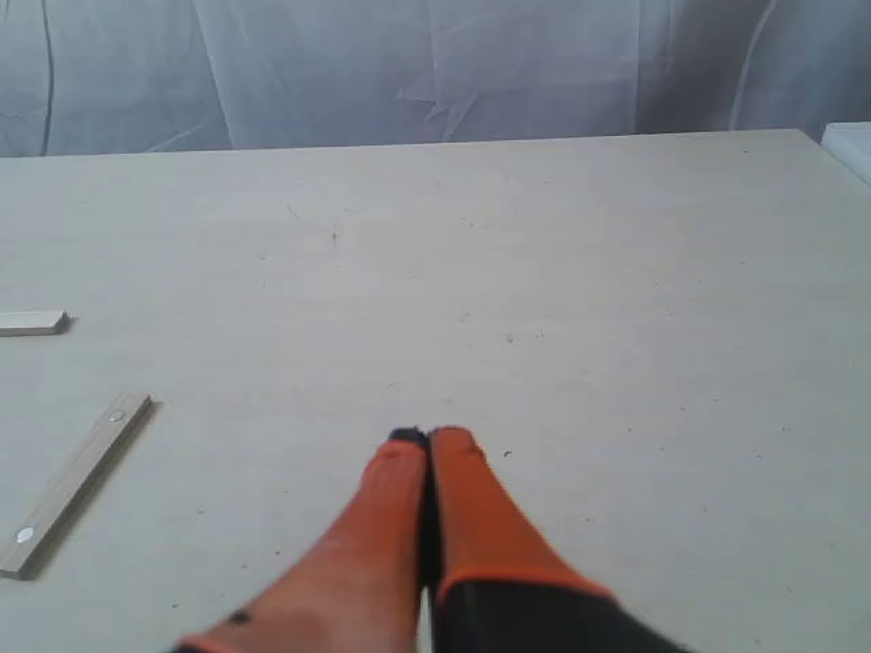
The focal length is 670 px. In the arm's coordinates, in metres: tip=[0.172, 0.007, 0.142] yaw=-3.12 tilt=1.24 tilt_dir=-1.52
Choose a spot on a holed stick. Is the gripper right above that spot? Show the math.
Holed stick: pixel (76, 484)
Going straight down, the gripper lands: below the picture
Error right in the picture: about -0.185 m
Error up in the picture: about 0.130 m
Picture right, in the arm's axes = (cos(yaw), sin(yaw)) = (cos(-3.12), sin(-3.12)) = (-1.000, -0.022)
Picture up, in the arm's axes = (-sin(yaw), cos(yaw)) = (0.022, -1.000)
Move = error right * picture right + error up * picture up = -0.185 * (-1.000, -0.022) + 0.130 * (0.022, -1.000) = (0.188, -0.126) m
New position = tip + move = (0.172, 0.007) + (0.188, -0.126) = (0.360, -0.119) m
Length of the move = sqrt(0.188^2 + (-0.126)^2) = 0.226 m
Lined up (within 0.02 m)? 0.226 >= 0.02, so no
